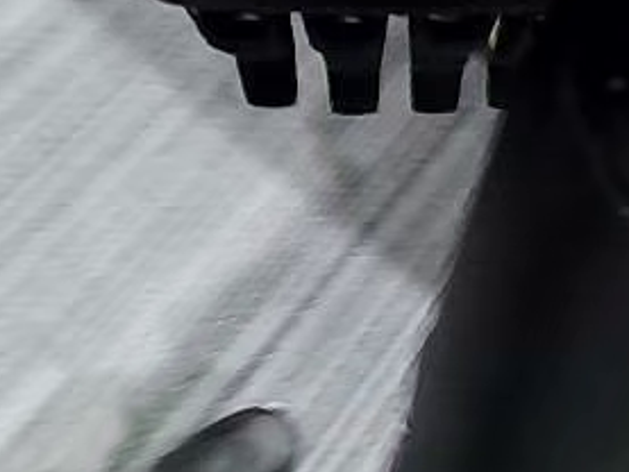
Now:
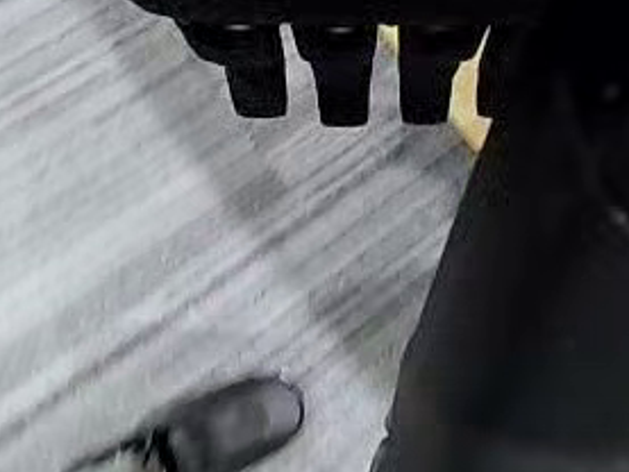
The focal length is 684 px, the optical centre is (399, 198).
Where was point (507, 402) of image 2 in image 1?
on the gripper
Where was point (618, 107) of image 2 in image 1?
on the gripper
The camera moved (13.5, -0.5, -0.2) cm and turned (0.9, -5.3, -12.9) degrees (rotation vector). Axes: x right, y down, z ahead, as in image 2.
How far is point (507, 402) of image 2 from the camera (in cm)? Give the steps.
In image 1: it moves with the camera, so can't triangulate
Estimated depth ≈ 6.0 cm
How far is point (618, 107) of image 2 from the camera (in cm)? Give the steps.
In image 1: it moves with the camera, so can't triangulate
Estimated depth ≈ 4.8 cm
